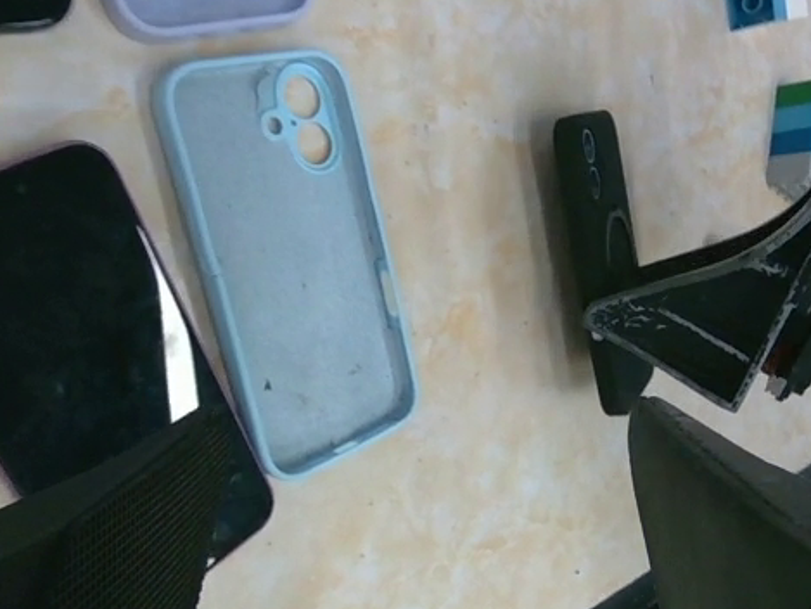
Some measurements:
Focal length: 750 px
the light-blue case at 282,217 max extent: 0.15 metres.
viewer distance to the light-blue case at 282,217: 0.28 metres.
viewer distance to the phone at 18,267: 0.21 metres.
